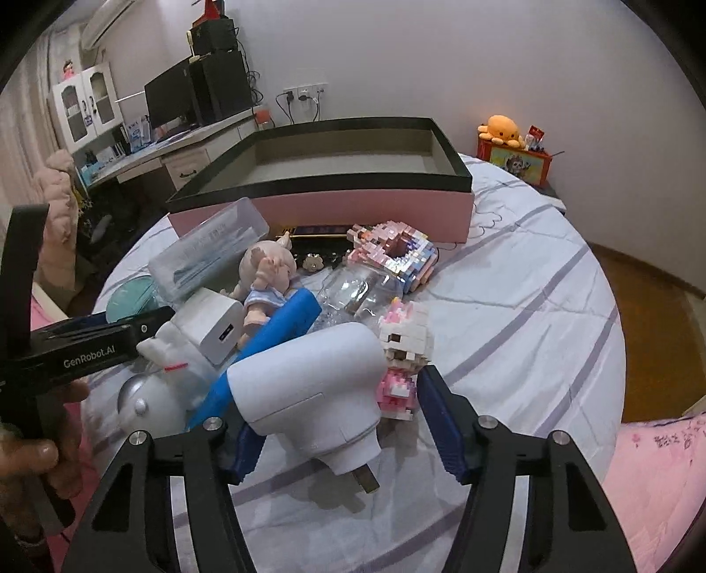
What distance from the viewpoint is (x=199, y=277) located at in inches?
6.66

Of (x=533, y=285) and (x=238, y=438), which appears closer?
(x=238, y=438)

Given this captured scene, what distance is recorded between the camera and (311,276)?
0.661 feet

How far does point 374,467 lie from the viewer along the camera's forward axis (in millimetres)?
109

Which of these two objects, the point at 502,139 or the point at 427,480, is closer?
the point at 427,480

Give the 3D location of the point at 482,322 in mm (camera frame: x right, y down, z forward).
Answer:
(83, 13, 155)

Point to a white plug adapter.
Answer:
(309, 388)

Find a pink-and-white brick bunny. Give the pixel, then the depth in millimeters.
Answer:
(402, 353), 101 millimeters

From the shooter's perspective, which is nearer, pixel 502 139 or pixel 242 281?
pixel 242 281

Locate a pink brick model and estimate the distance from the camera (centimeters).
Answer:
(393, 256), 17.6 centimeters

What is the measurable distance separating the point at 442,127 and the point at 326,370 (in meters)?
1.370

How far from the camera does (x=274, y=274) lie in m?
0.167

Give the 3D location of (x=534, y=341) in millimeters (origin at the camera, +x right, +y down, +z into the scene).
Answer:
(116, 24, 140)

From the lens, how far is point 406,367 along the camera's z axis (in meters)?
0.101

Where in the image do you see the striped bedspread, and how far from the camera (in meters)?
(530, 309), 0.156 meters

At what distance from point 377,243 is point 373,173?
5.2 centimetres

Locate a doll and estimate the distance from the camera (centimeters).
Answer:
(265,273), 16.1 centimeters

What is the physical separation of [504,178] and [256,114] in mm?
1327

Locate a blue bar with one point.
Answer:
(274, 340)

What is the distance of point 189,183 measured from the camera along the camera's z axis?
0.800ft

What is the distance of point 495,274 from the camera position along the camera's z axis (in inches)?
7.10

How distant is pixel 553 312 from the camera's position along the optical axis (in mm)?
151

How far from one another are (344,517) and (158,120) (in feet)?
6.650
